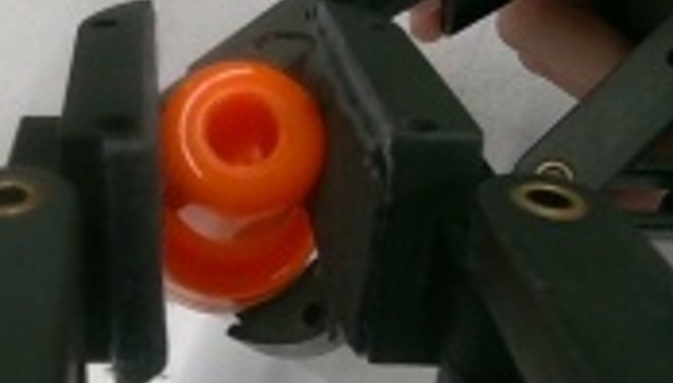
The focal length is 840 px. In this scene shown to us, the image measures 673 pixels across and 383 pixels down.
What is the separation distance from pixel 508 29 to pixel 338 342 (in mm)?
102

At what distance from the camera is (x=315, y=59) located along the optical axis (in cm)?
10.9

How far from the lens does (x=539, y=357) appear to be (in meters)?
0.068

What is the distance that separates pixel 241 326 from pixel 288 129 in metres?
0.028

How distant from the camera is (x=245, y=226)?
0.103 metres

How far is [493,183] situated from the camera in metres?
0.082

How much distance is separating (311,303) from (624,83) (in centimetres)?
5.2

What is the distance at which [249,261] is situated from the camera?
0.343 feet

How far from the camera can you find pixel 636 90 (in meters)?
0.121

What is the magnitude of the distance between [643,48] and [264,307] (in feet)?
0.204

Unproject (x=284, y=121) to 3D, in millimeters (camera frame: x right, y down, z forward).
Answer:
(-7, -8, 101)

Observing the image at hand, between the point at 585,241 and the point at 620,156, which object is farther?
the point at 620,156

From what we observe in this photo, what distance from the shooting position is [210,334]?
0.197 meters

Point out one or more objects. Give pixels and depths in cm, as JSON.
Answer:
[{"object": "orange stamp", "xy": [237, 179], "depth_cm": 9.9}]

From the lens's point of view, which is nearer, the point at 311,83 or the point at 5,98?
the point at 311,83

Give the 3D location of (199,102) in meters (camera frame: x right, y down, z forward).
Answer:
(-0.017, -0.011, 0.100)

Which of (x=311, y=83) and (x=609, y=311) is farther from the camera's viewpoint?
(x=311, y=83)

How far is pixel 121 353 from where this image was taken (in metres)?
0.084
